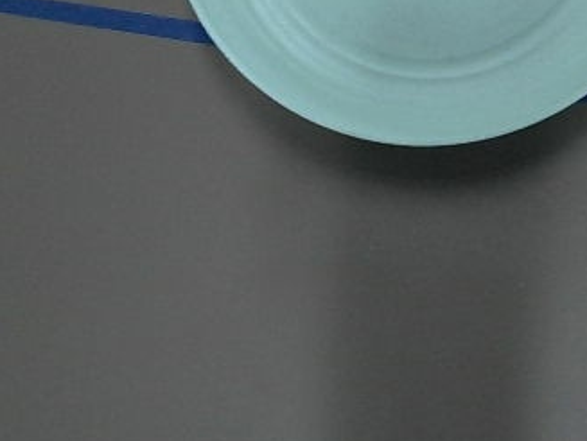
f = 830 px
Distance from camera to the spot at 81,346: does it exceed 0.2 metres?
yes
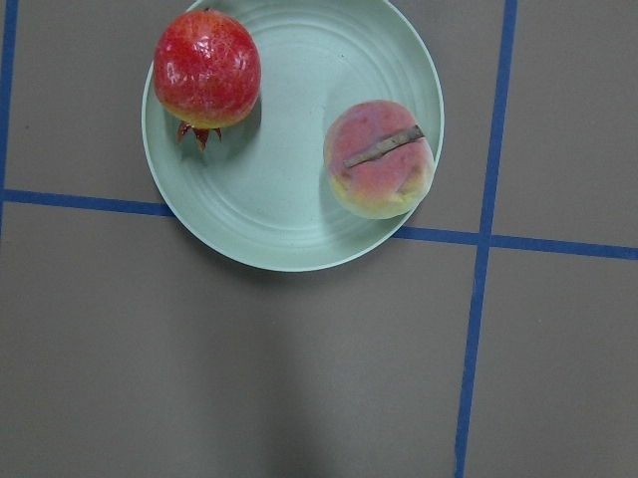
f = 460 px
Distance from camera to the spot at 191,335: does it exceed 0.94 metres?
no
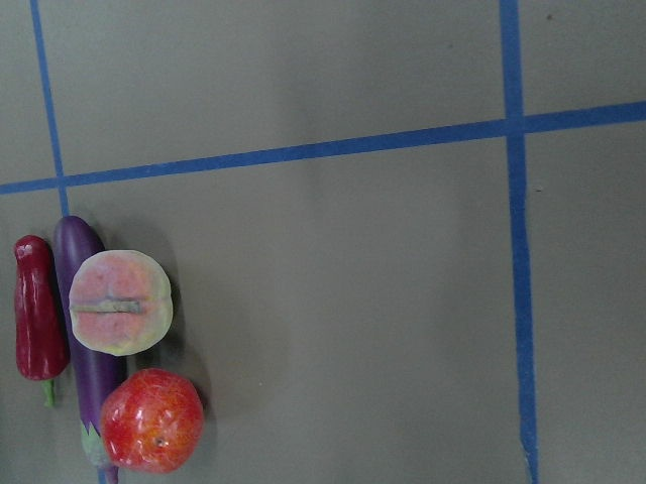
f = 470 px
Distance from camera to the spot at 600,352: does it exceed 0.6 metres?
no
